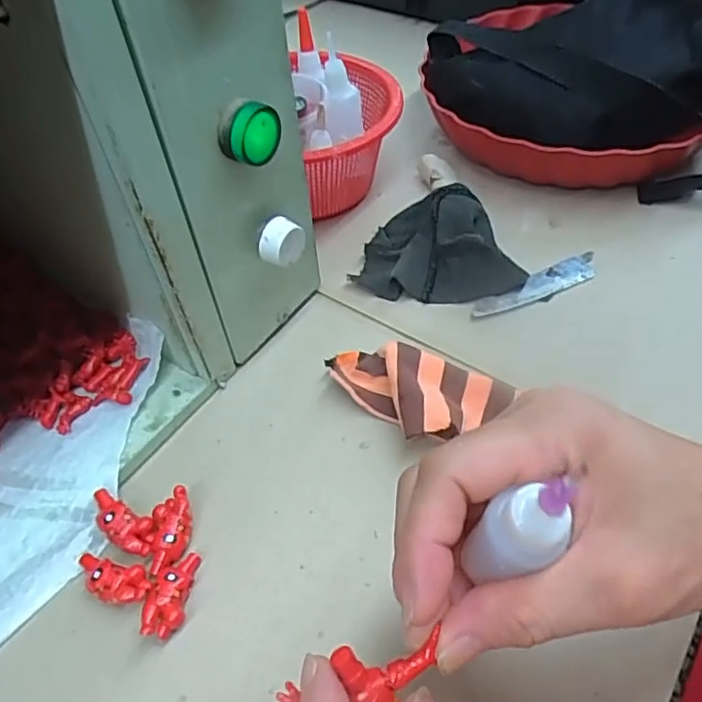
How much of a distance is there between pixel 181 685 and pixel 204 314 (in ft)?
0.58

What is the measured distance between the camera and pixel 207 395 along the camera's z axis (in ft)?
1.19

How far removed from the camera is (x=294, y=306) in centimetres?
40.1

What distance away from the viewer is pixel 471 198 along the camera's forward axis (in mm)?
412

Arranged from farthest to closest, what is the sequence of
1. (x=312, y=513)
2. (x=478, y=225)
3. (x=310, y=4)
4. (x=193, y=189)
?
(x=310, y=4) > (x=478, y=225) > (x=312, y=513) > (x=193, y=189)

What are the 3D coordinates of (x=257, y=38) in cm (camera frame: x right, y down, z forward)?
(-4.2, -14.1, 28.0)

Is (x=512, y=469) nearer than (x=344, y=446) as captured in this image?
Yes

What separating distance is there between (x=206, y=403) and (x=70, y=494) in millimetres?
87

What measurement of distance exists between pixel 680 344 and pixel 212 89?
311 millimetres

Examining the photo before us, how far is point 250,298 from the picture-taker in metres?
0.37

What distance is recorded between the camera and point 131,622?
0.947ft

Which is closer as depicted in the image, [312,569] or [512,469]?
[512,469]

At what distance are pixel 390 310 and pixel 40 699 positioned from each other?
0.909 ft

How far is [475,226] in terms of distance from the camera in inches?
15.89

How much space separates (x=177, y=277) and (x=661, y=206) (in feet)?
1.18

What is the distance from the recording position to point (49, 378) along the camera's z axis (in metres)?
0.35

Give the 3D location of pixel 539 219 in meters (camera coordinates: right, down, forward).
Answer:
(0.141, -0.098, 0.461)

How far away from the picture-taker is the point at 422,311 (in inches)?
16.06

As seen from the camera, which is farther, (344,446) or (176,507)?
(344,446)

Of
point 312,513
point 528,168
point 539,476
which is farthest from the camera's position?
point 528,168

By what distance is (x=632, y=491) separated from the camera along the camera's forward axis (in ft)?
0.56

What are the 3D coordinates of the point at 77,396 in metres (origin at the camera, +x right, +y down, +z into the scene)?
(-0.153, 0.025, 0.347)

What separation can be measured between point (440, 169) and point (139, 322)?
0.26 m
